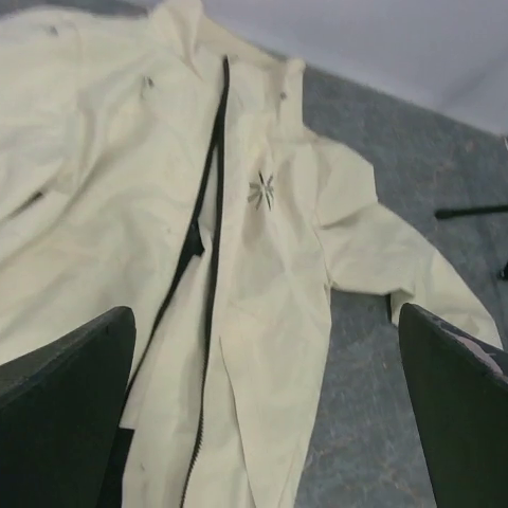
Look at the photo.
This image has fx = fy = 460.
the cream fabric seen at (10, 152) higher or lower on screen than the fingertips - higher
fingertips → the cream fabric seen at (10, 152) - 38.1 centimetres
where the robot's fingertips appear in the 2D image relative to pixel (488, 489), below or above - above
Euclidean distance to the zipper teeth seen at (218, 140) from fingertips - 44.2 centimetres
